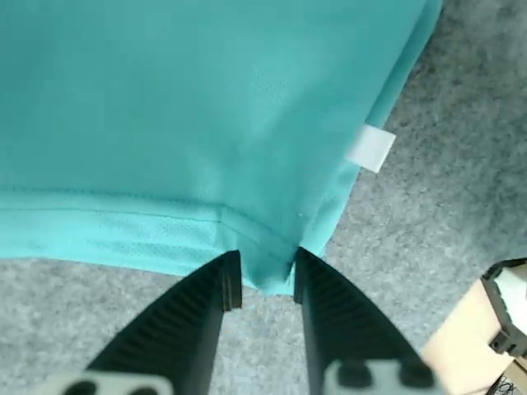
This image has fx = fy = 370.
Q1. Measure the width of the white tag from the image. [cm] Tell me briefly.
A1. 1.3 cm or so.

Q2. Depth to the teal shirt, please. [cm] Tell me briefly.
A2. Close to 12.0 cm.

